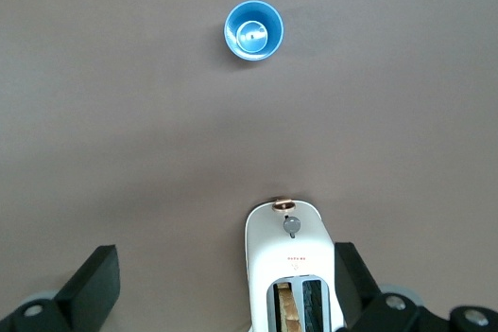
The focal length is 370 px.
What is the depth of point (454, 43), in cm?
62.5
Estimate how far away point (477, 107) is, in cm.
64.1
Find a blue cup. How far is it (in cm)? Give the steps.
Position in the image: (253, 27)
Endpoints: (224, 30), (283, 30)
Span in the image = 283 − 224 = 59 px
Physical span ≈ 8.6 cm
Depth = focal length × physical span ÷ span in the image = 370 × 8.6 ÷ 59 = 53.9 cm
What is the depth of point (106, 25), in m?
0.61
